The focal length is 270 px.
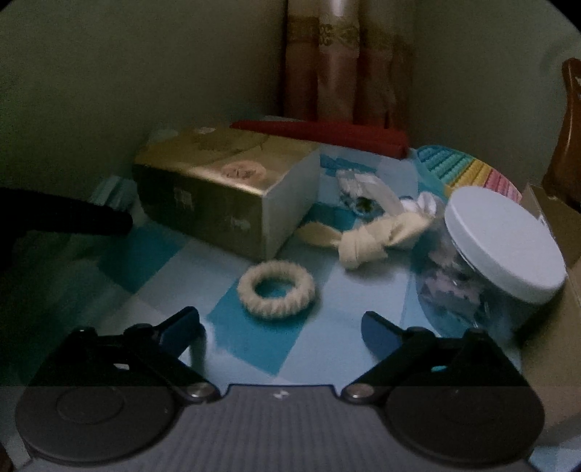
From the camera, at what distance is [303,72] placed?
51.0 centimetres

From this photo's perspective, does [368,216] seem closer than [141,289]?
No

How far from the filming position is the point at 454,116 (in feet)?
2.612

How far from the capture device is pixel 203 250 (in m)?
0.202

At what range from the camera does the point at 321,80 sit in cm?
46.2

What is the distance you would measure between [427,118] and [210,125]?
882 mm

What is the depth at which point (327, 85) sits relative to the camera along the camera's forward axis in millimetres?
451

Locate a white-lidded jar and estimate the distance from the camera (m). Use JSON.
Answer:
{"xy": [498, 247], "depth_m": 0.111}

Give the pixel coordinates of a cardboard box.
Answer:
(559, 291)

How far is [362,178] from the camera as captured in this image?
0.633 feet

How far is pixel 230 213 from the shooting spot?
17.3 centimetres

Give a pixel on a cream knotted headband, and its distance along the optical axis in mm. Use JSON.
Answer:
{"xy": [378, 236], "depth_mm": 182}

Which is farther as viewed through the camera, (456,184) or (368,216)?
(456,184)

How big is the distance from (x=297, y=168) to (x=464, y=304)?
0.142 m

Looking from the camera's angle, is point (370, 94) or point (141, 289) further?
point (370, 94)

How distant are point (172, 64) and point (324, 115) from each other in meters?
0.319

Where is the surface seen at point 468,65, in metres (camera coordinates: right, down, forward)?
(0.696, -0.684, 0.644)

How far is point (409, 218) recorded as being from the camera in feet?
0.582

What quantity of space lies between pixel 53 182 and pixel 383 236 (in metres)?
0.323

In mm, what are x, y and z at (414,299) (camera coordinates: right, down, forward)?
(94, 36, 173)

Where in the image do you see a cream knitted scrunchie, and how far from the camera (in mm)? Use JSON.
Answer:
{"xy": [276, 291], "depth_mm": 176}
